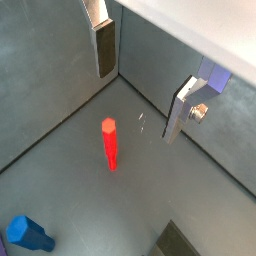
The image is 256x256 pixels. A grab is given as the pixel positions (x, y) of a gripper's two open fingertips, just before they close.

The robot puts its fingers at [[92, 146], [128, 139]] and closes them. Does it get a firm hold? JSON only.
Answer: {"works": true}

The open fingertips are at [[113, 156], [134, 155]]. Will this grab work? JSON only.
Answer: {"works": false, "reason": "finger_hits_object"}

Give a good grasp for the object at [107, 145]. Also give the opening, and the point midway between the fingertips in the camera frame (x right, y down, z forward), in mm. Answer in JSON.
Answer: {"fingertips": [[97, 142], [122, 138]], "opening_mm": 42, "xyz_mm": [-25, 15, 261]}

